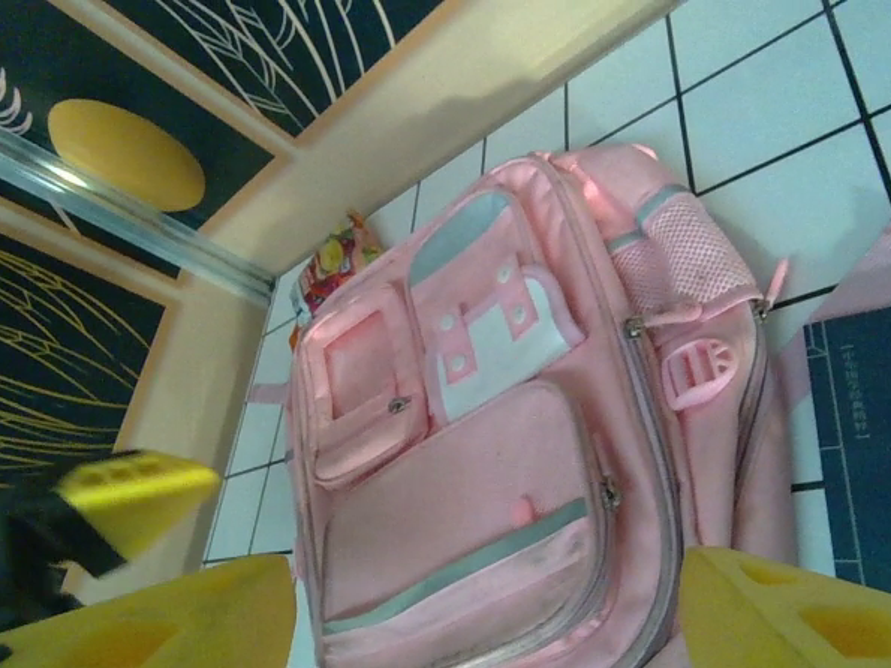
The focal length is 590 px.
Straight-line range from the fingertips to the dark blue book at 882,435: 22.8 cm.
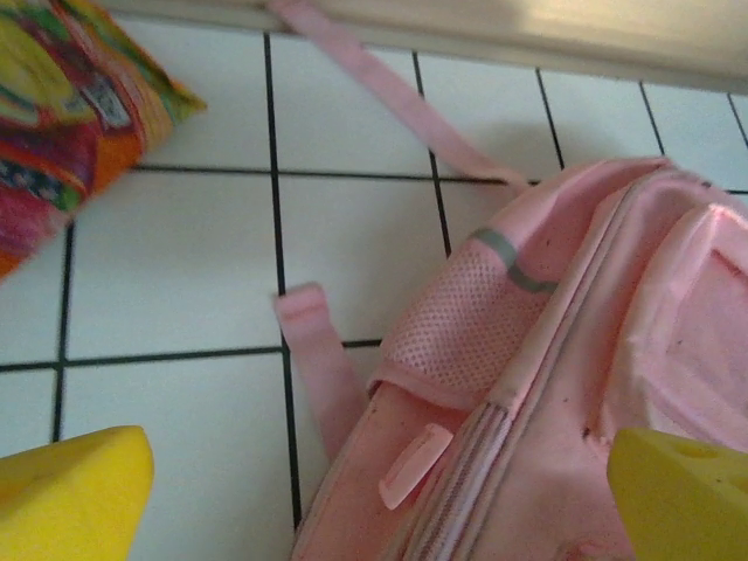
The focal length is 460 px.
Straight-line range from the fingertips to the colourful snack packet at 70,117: 20.9 cm.
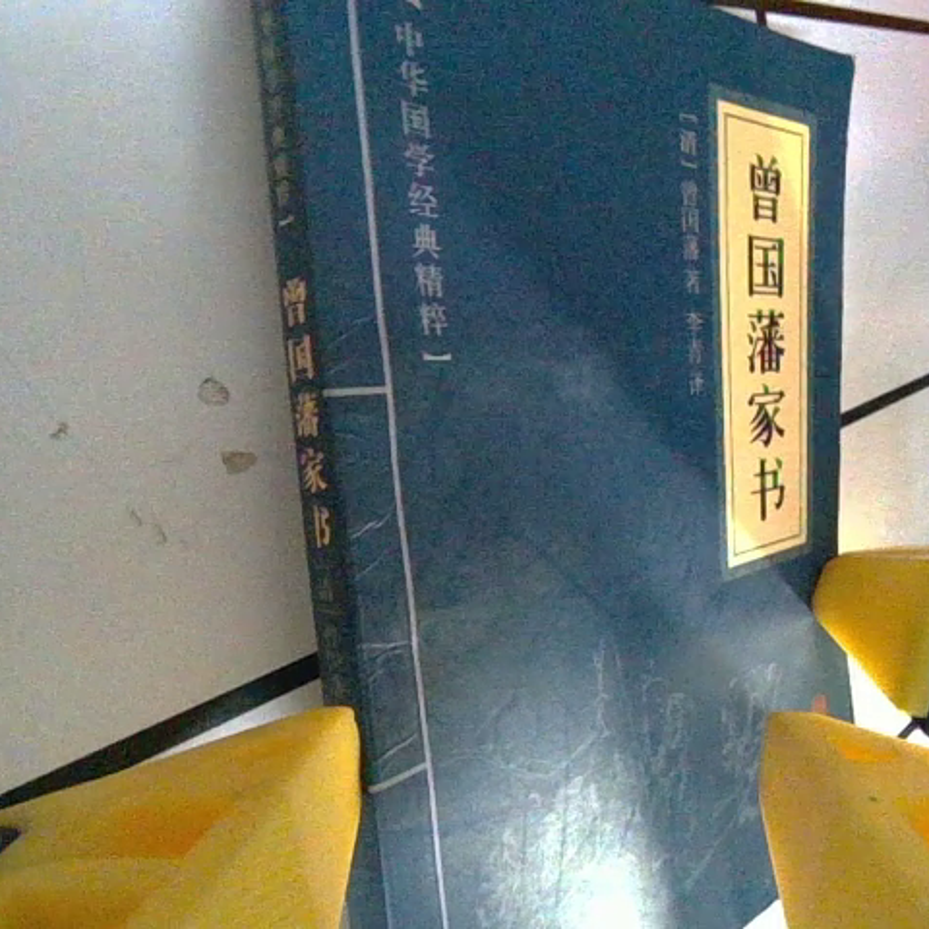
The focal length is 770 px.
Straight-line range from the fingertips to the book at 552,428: 4.9 cm.
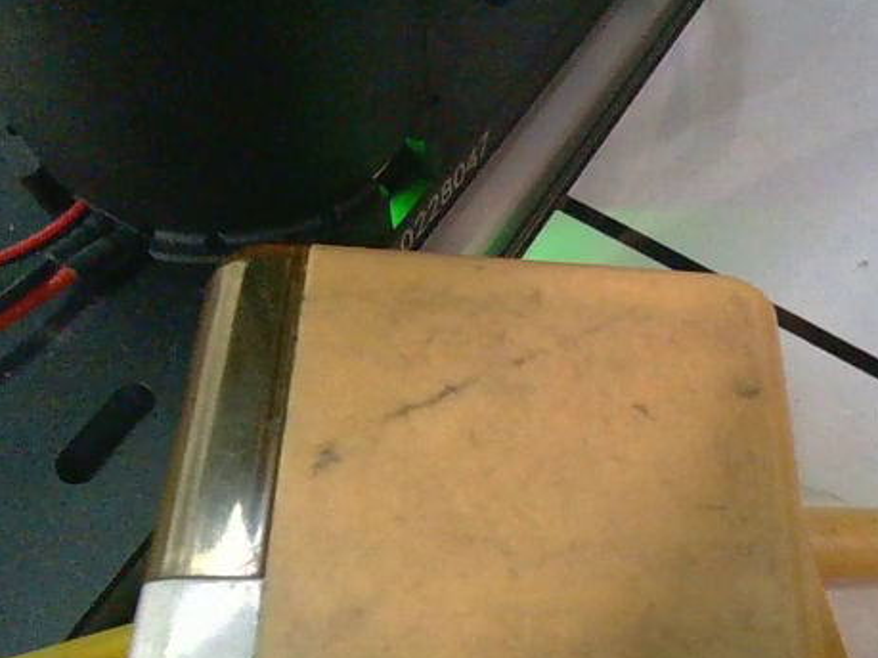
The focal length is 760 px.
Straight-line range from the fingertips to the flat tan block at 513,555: 3.2 cm.
